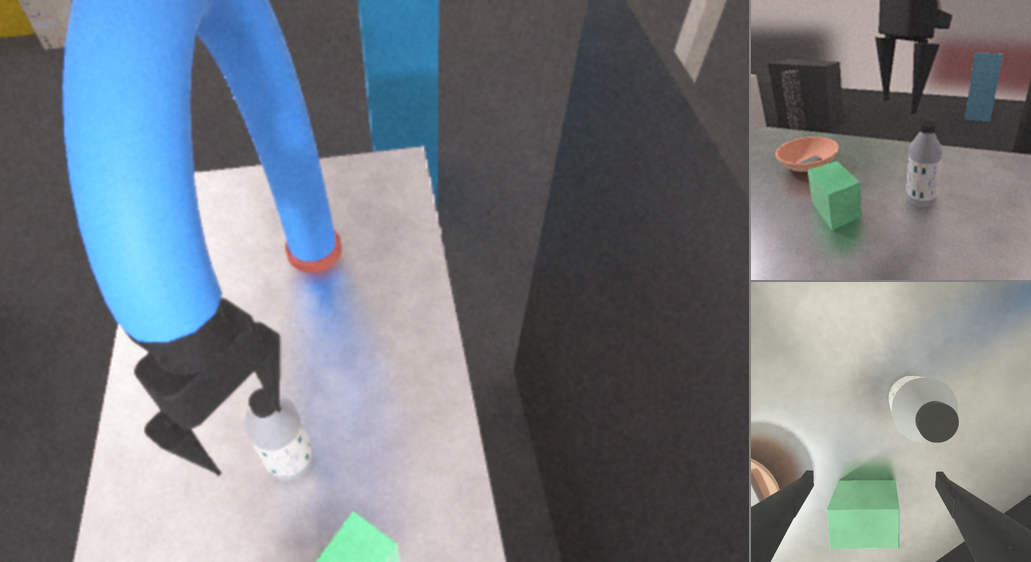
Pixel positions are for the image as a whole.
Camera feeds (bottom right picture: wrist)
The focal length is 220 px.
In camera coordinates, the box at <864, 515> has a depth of 10.9 in.
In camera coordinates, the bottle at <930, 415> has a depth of 6.4 in.
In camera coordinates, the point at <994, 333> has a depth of 12.1 in.
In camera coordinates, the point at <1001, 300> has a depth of 11.8 in.
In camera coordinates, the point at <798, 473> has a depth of 13.4 in.
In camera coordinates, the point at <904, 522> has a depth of 14.6 in.
